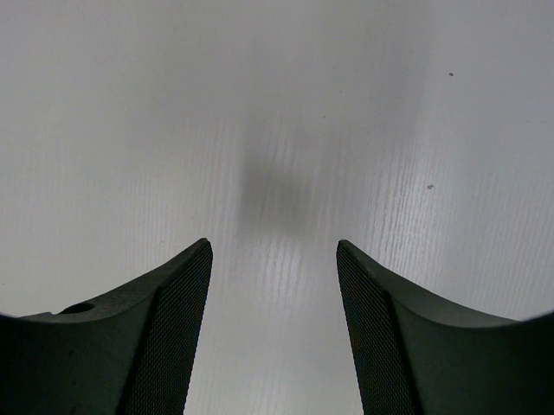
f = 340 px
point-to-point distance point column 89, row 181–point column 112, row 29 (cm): 11
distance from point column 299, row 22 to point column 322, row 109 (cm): 6
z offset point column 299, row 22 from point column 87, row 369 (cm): 16
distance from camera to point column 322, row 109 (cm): 22
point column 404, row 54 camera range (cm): 21
